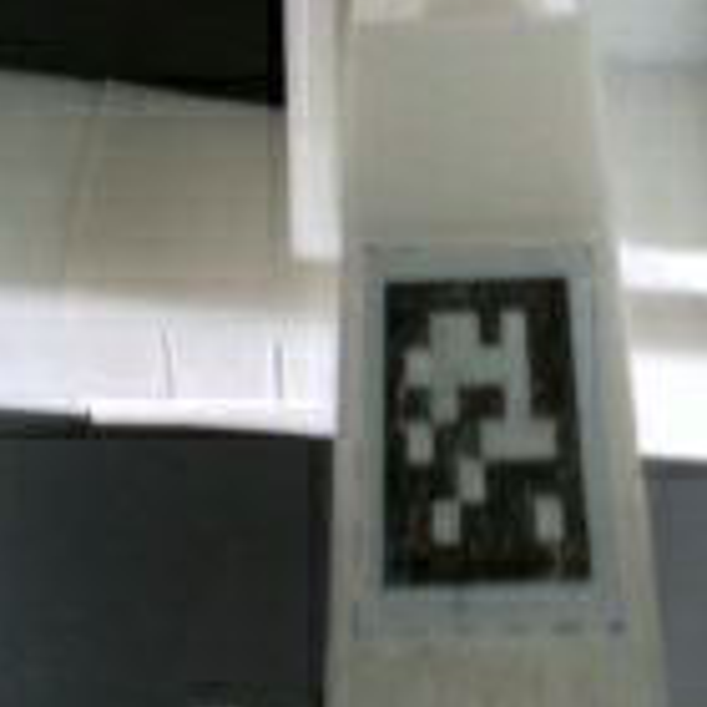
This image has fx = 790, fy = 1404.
Q1. Could you estimate how much farther the spot at pixel (113, 451) is from the camera than the spot at pixel (689, 47)? [mm] No need to be exact.
A1. 69

Q2. Less than 200mm from the camera: is that where the spot at pixel (118, 270) is? (Y/N)
A2. Y

Q3. I'm wondering how far the spot at pixel (689, 47) is from the spot at pixel (325, 285). [mm] No need to be exact.
A3. 72

Q4. For this image, determine the depth of the spot at pixel (330, 330). [mm] No need to be exact.
A4. 138

Q5. Distance of the spot at pixel (325, 285) from camera < 290mm? (Y/N)
A5. Y

